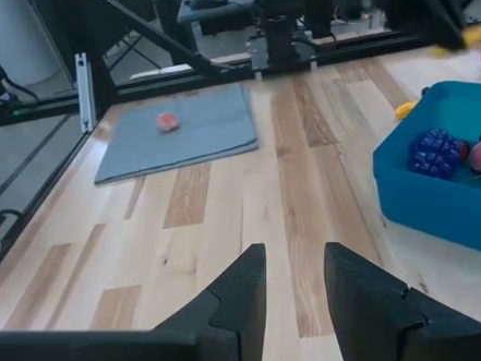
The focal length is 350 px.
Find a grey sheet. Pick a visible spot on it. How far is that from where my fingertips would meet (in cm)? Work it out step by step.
Where the fingertips would meet: pixel (295, 254), depth: about 10.9 cm
Grey sheet: pixel (215, 133), depth: about 53.2 cm
Ahead = object depth - fingertip depth = 53.2 - 10.9 = 42.3 cm
Right of the fingertips: about -8.0 cm
Down from the fingertips: about -11.0 cm
Straight-line distance = sqrt(ahead^2 + right^2 + down^2) = sqrt(42.3^2 + (-8.0)^2 + (-11.0)^2) = 44.4 cm
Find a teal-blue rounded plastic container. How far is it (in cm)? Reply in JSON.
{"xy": [451, 209], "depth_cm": 28.3}
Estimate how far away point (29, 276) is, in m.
0.363
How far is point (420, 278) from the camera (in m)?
0.284
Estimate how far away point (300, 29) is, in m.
0.736
